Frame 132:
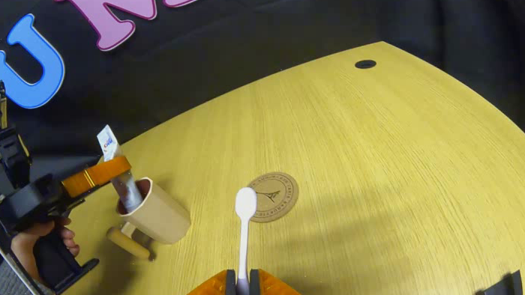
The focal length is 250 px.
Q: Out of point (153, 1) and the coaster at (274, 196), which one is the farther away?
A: point (153, 1)
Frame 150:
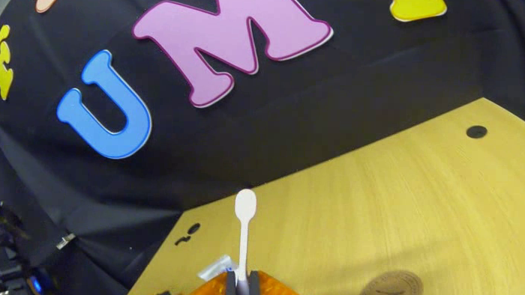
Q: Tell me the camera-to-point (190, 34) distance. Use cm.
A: 45.9 centimetres
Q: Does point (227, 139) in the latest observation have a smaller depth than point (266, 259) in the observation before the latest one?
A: no
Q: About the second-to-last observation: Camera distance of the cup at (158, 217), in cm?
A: 30.2 centimetres
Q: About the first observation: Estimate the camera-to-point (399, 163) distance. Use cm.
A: 28.5 centimetres
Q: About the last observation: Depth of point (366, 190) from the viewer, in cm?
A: 46.0 centimetres
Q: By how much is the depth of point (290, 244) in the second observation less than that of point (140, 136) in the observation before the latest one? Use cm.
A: 30.5 centimetres
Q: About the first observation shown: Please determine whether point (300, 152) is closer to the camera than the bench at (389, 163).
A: no
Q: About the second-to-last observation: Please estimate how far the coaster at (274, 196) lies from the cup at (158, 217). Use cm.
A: 17.0 centimetres
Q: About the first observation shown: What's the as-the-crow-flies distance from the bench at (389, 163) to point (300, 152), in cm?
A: 14.2 centimetres
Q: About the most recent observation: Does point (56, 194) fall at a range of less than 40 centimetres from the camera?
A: no
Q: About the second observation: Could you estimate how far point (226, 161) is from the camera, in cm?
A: 65.7 centimetres
